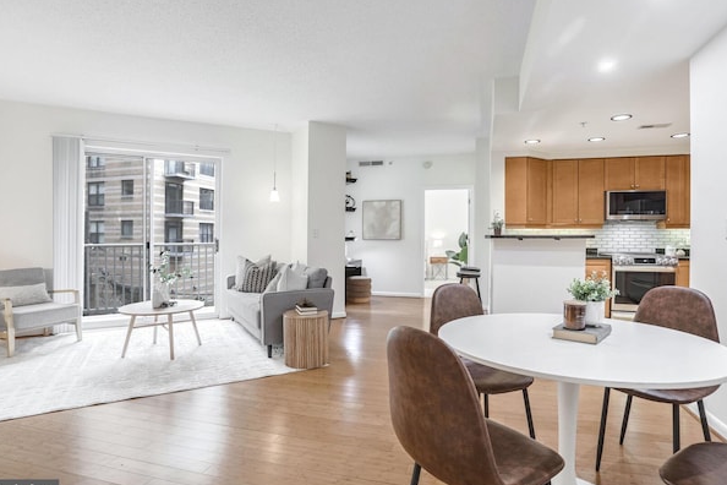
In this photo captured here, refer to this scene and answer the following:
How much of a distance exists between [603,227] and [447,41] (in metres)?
4.47

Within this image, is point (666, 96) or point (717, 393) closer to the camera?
point (717, 393)

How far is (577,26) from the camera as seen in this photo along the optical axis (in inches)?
92.7

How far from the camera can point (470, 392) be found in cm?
116

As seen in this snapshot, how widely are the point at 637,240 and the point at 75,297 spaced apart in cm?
766

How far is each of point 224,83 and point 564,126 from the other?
3789 millimetres

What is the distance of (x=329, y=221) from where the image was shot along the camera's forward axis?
5.91m

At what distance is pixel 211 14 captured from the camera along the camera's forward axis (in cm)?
298

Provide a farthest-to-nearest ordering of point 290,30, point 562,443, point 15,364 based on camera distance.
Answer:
point 15,364, point 290,30, point 562,443

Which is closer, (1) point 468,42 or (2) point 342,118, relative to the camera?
(1) point 468,42

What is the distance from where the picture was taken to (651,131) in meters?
5.06

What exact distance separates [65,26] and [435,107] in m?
3.64

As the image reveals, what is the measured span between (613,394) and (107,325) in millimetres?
5724

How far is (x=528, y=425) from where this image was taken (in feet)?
8.12

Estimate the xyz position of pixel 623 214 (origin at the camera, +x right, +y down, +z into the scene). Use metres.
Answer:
(3.74, -0.39, 5.97)

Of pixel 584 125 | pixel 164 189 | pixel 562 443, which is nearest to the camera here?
pixel 562 443

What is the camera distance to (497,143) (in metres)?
5.58

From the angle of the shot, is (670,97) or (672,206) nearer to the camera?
(670,97)

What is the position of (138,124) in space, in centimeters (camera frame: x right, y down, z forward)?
(-297, -156, 554)

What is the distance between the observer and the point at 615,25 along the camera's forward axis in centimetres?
234

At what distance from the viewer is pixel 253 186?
6207 millimetres

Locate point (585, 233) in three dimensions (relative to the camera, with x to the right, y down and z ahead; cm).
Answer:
(342, -14, 640)

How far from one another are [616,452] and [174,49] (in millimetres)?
4311
